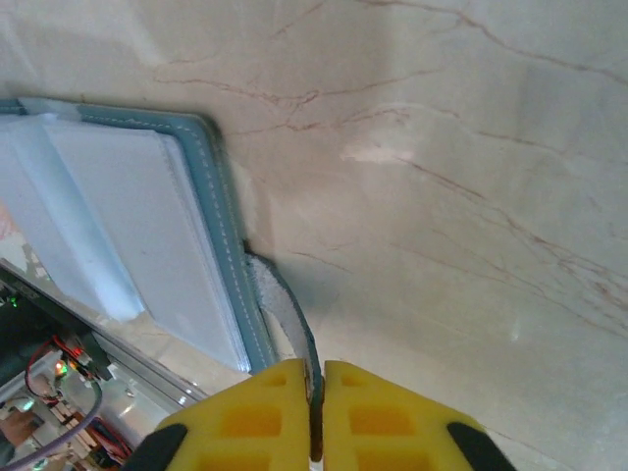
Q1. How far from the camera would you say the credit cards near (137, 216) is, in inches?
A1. 4.9 in

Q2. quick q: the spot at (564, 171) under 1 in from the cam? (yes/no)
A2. no

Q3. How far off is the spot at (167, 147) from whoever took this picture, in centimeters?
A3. 9.6 cm

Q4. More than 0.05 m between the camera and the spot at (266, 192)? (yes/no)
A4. yes

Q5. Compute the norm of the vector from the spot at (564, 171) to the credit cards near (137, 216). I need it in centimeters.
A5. 11.5 cm

